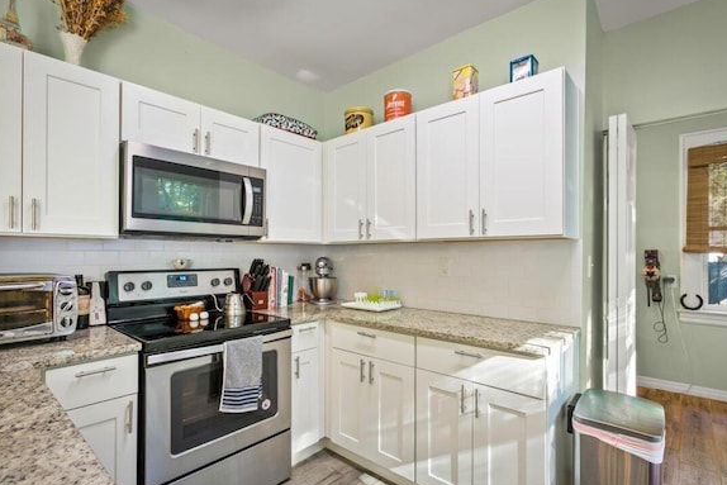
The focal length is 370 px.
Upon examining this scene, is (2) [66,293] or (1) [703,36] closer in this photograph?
(2) [66,293]

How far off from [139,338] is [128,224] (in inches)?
22.6

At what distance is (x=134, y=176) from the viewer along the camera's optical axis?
183 cm

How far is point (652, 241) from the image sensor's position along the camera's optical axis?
3283mm

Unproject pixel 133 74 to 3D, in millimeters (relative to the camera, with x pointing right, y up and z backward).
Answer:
(-1369, 999, -2181)

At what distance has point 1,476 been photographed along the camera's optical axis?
0.60 m

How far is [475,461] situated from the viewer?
169 centimetres

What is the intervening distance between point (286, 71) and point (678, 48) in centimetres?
267

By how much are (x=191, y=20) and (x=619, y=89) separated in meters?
2.87

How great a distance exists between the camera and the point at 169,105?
2.03 metres

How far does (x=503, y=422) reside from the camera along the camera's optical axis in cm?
162

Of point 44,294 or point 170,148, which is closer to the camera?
point 44,294

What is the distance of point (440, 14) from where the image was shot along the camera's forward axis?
2284 mm

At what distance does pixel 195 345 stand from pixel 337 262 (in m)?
1.61

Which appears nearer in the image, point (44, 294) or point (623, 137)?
point (44, 294)

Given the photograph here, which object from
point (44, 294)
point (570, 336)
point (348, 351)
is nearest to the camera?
point (44, 294)

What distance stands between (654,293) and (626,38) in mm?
2110

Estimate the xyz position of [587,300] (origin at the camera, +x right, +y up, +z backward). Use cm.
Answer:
(122, -32, -201)

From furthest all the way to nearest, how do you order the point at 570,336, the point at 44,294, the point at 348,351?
the point at 348,351
the point at 570,336
the point at 44,294

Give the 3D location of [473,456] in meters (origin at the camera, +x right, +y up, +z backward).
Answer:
(0.51, -1.01, -1.70)

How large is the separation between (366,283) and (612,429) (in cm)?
181

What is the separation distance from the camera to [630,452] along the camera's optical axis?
1.43 m

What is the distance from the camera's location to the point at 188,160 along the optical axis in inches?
79.6
